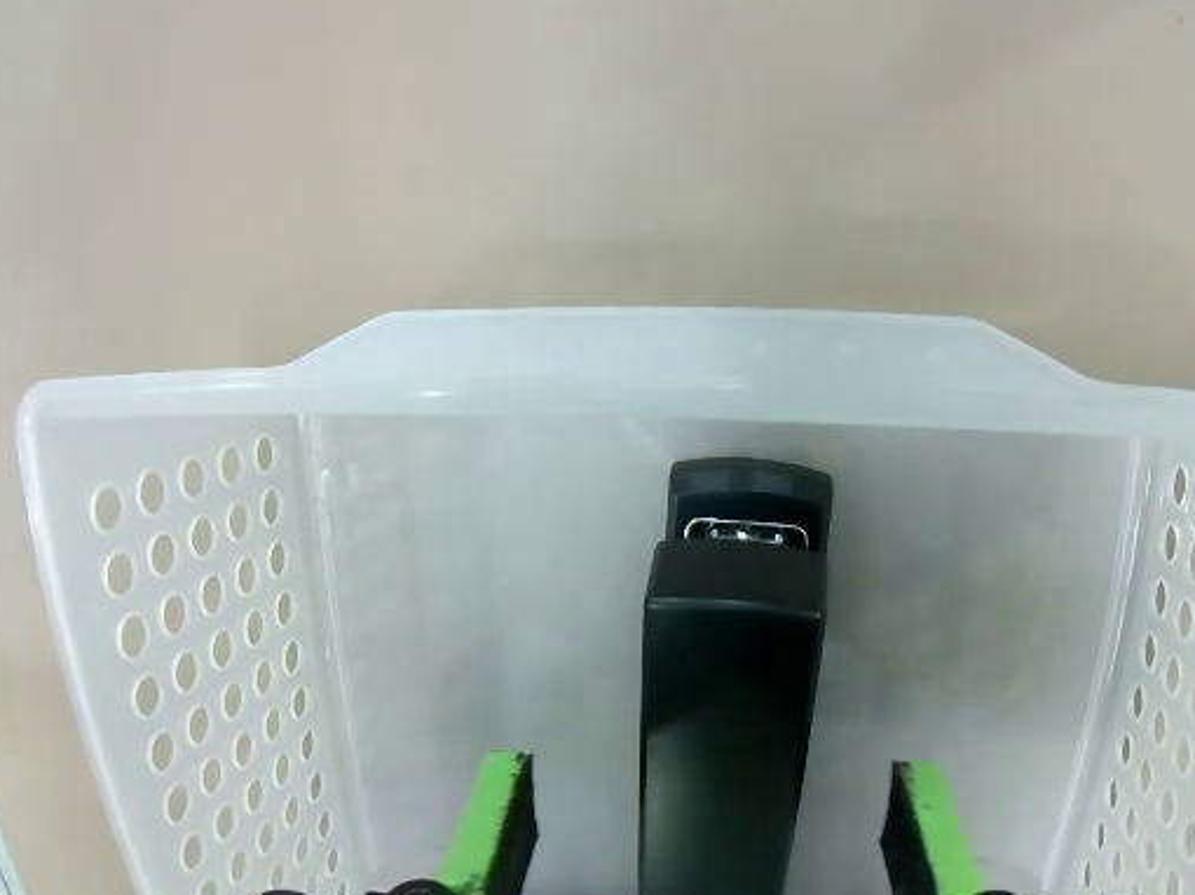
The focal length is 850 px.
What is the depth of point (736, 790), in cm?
15.1
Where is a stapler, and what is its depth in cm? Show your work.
Pixel: (729, 727)
Endpoints: (640, 727), (810, 739)
Apparent span = sqrt((810 - 640)**2 + (739 - 727)**2) = 170 px
Real span ~ 3.0 cm
Distance from the camera = focal length * real span / apparent span = 850 * 3.0 / 170 = 15.0 cm
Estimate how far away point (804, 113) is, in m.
0.157
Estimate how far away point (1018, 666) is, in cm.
18.2
